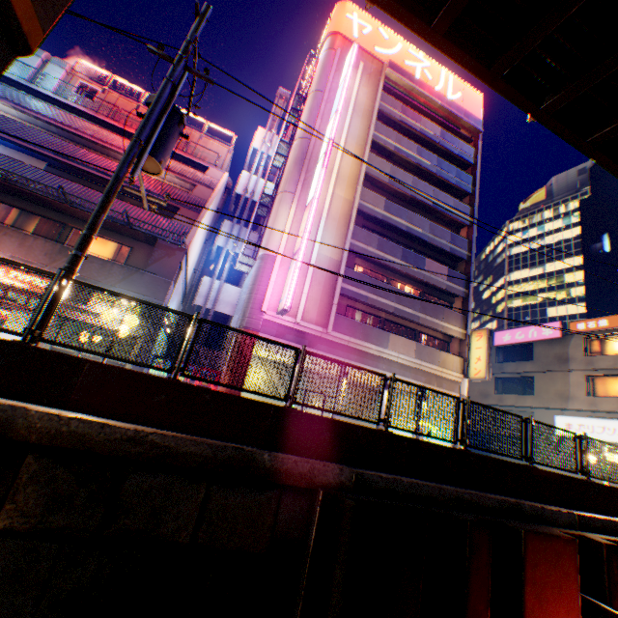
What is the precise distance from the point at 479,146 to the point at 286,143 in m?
17.8

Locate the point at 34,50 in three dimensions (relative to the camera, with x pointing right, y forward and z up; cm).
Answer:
(-382, 430, 359)

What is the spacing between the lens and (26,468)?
404 centimetres

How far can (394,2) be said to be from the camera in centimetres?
651

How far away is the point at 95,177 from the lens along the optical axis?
55.6ft

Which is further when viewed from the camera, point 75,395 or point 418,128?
point 418,128

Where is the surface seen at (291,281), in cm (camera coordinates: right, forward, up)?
(-93, 1600, 142)

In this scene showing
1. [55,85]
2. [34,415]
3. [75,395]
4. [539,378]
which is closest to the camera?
[34,415]

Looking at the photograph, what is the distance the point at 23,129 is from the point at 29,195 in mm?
5531

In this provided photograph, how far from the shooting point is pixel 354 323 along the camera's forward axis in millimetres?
18625

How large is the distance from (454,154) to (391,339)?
17827mm

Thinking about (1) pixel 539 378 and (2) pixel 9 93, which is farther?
(1) pixel 539 378

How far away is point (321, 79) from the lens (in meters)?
22.5

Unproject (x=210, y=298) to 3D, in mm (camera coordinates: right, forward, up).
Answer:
(-6636, 20922, 686)

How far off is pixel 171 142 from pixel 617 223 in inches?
2697

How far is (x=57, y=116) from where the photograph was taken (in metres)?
18.7

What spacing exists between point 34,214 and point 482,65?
60.6 ft

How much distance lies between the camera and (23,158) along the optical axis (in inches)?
639

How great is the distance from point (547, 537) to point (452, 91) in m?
33.7

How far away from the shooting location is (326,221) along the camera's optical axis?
19.8m

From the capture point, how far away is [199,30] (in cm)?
759

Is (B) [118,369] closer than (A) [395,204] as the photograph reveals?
Yes

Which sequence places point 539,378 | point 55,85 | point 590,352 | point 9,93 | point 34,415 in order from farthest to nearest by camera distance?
point 539,378
point 590,352
point 55,85
point 9,93
point 34,415
